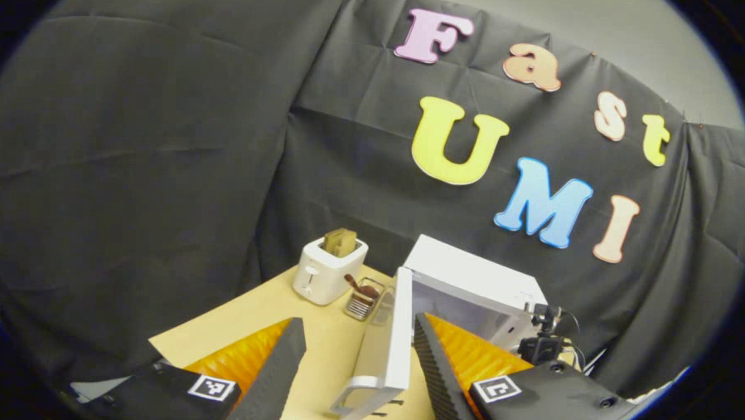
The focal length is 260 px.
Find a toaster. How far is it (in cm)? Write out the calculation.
Location: (327, 270)
Edges: (300, 256), (346, 275)
Size in the image = √((346 − 300)² + (275 − 256)²) = 50 px
True size ≈ 14.2 cm
Depth = focal length × true size ÷ size in the image = 260 × 14.2 ÷ 50 = 73.8 cm
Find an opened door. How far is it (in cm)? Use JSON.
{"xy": [384, 350], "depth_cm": 35.9}
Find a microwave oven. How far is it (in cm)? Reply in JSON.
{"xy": [472, 288], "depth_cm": 58.4}
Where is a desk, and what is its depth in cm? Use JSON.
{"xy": [319, 362], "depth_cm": 52.3}
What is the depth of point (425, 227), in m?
1.02
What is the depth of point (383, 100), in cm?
98.7
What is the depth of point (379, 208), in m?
1.04
